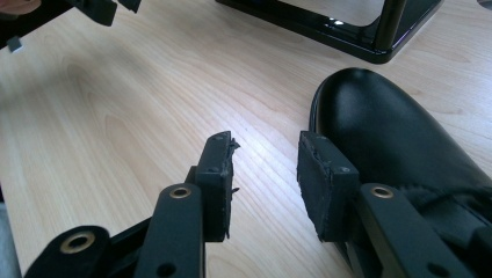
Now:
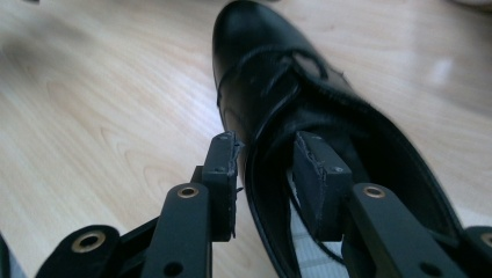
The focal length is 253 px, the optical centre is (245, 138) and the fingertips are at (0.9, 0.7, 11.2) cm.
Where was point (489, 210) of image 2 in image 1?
out of view
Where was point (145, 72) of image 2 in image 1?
[217, 126]
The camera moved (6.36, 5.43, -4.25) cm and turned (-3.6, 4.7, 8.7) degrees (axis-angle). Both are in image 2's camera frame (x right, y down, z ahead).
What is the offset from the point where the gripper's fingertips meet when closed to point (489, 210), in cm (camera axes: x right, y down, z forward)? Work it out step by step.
Match in image 1: out of view, so can't triangulate
Depth ≈ 16.4 cm
Right of the camera = (x - centre x) * depth / focal length = (489 - 245) * 16.4 / 253 = 15.8 cm
Down from the camera = (y - centre y) * depth / focal length = (210 - 138) * 16.4 / 253 = 4.7 cm
From the fingertips = (right, down, depth) - fingertips = (15.8, 4.7, 16.4) - (0.9, 0.7, 11.2) = (14.9, 4.0, 5.2) cm
Would the fingertips close on that exact spot? no
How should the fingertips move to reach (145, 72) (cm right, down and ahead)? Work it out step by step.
Match in image 1: (217, 126)
Lens distortion: small
With the camera's turn undone = (217, 126) rotated by (3.6, -4.7, -8.7) degrees = (193, 116)
Disparity in x = 193 - 145 = 48 px
Pixels from centre = 193 - 245 = -52 px
Depth = (focal length * move right - pixels from centre * move ahead) / disparity = (253 * 6.36 - (-52) * (-4.25)) / 48 = (1609.08 - 221) / 48 = 1388.08 / 48 = 28.9 cm
Right of the camera = (x - centre x) * depth / focal length = (145 - 245) * 28.9 / 253 = -11.4 cm
Down from the camera = (y - centre y) * depth / focal length = (72 - 138) * 28.9 / 253 = -7.5 cm
From the fingertips = (right, down, depth) - fingertips = (-11.4, -7.5, 28.9) - (0.9, 0.7, 11.2) = (-12.3, -8.2, 17.7) cm
Would the fingertips close on that exact spot? no
